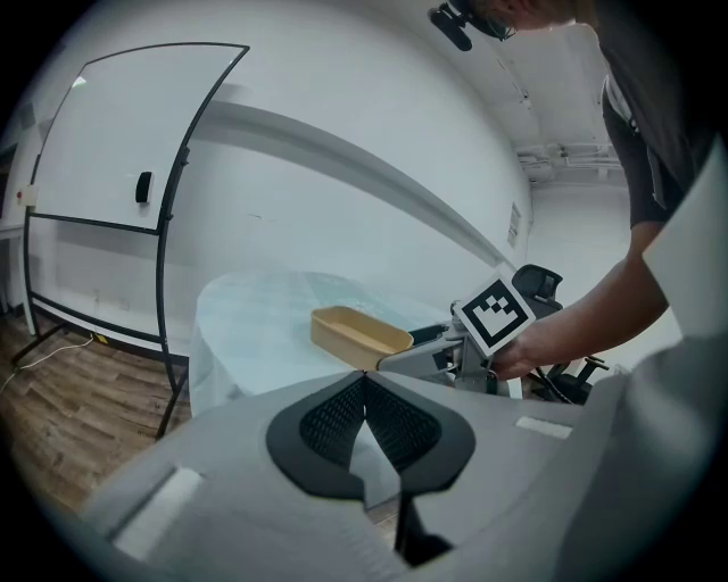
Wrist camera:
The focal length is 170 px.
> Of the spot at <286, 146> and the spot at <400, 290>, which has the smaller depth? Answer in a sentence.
Of the two, the spot at <286, 146> and the spot at <400, 290>, the one nearest the camera is the spot at <286, 146>.
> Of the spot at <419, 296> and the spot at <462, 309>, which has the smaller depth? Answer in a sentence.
Of the two, the spot at <419, 296> and the spot at <462, 309>, the one nearest the camera is the spot at <462, 309>.
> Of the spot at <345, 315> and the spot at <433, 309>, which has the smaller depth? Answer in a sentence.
Of the two, the spot at <345, 315> and the spot at <433, 309>, the one nearest the camera is the spot at <345, 315>.
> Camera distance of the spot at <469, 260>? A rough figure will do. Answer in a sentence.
The camera's distance to the spot at <469, 260> comes out to 173 centimeters.
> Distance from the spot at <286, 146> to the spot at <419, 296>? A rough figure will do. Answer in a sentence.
The direct distance between the spot at <419, 296> and the spot at <286, 146> works out to 146 centimeters.
